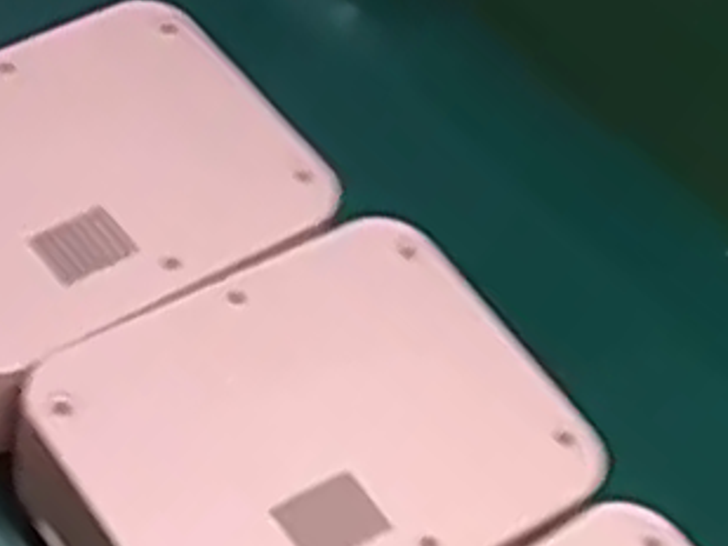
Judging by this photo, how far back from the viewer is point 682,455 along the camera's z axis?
17.95 inches

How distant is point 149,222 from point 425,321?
0.259 ft

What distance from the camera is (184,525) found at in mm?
324

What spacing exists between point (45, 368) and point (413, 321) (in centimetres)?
10.0

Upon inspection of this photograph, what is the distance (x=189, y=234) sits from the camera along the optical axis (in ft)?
1.255

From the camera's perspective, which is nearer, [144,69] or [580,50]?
[144,69]

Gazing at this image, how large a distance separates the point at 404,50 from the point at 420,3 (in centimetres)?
2.3

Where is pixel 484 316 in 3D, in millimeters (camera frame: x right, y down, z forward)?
(31, 12, 391)

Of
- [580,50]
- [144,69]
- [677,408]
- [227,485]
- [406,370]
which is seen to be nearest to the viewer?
[227,485]

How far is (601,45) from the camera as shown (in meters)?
0.550

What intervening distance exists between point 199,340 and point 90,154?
0.067m

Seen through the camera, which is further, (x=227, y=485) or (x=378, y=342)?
(x=378, y=342)

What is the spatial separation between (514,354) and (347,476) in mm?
64

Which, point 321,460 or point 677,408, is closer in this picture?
point 321,460

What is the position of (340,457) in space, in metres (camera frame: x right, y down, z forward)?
(-0.006, 0.046, 0.349)

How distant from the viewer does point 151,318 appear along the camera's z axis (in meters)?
0.362

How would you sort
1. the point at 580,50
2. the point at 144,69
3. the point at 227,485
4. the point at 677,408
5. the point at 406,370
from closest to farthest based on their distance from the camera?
1. the point at 227,485
2. the point at 406,370
3. the point at 144,69
4. the point at 677,408
5. the point at 580,50

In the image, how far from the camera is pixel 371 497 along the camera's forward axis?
34.5 centimetres

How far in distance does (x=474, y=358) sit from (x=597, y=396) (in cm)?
8.5

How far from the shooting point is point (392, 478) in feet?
1.147

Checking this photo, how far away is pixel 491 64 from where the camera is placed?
1.735 feet

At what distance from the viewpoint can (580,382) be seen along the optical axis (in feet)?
1.481

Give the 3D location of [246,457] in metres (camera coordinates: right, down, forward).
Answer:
(-0.028, 0.045, 0.342)
